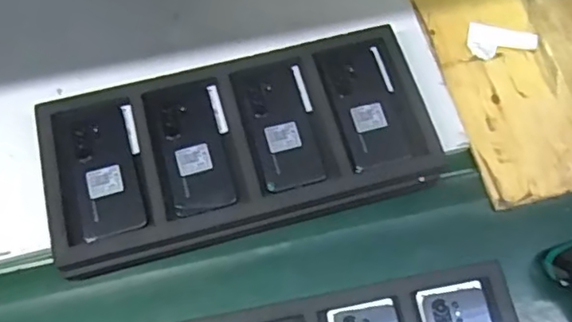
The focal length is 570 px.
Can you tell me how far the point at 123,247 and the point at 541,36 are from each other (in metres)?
0.690

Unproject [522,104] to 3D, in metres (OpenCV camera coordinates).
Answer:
(0.344, -0.083, 0.830)

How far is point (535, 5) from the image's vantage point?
903mm

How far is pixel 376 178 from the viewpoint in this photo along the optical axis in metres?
0.726

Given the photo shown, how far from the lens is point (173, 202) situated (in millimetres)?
694

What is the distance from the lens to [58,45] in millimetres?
846

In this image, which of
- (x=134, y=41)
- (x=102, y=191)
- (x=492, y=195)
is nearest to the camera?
(x=102, y=191)

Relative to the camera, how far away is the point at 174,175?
71.2 centimetres

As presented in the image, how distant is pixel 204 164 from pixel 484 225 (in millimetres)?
379

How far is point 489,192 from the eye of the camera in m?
0.771

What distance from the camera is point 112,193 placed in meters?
0.698

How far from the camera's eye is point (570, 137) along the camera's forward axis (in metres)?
0.803

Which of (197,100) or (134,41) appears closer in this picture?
(197,100)

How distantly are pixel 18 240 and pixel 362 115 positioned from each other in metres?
0.472

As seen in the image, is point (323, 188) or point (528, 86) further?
point (528, 86)

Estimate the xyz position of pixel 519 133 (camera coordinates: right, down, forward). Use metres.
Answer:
(0.331, -0.039, 0.810)

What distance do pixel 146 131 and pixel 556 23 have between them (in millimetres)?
645

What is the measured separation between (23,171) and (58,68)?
160 mm

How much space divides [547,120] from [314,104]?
34.3 centimetres

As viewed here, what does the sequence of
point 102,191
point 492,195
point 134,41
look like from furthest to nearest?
point 134,41, point 492,195, point 102,191

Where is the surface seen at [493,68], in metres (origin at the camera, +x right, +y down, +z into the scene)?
(0.310, -0.138, 0.851)

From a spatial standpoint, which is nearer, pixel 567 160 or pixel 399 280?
pixel 399 280

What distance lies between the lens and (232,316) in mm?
681
